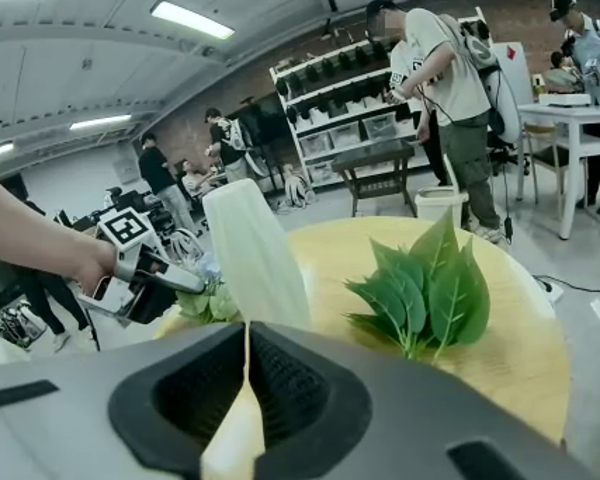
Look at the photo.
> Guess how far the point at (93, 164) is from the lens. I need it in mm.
Approx. 3232 millimetres.
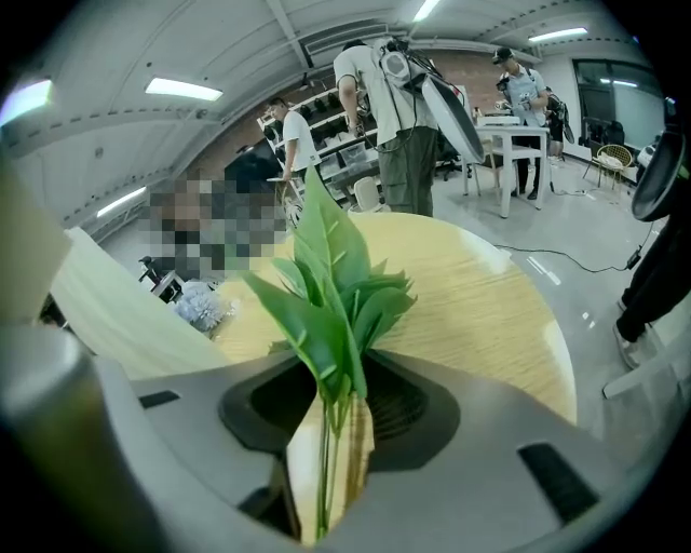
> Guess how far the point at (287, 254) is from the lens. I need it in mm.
Approx. 372 millimetres.
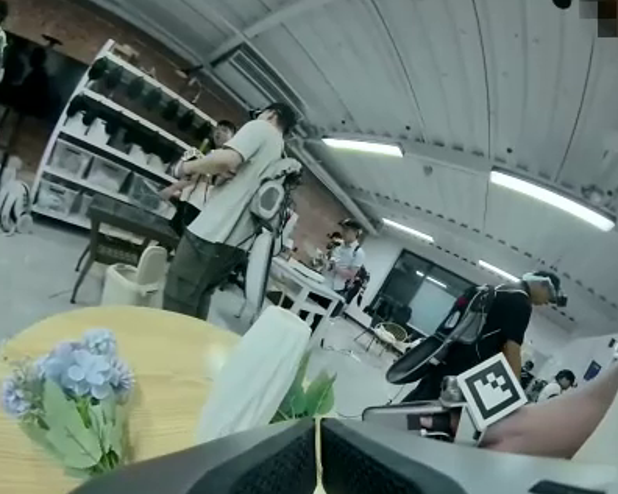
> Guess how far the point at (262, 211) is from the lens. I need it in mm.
Approx. 1119 millimetres.
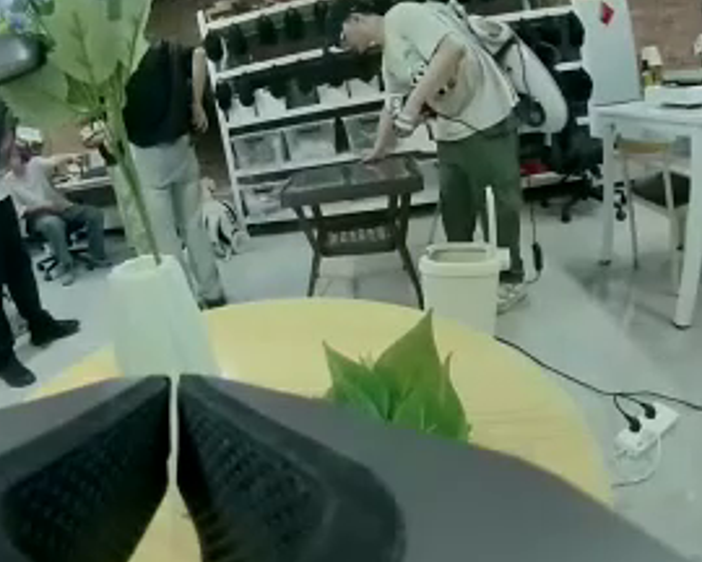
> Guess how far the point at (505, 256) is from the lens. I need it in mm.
Approx. 1553 millimetres.
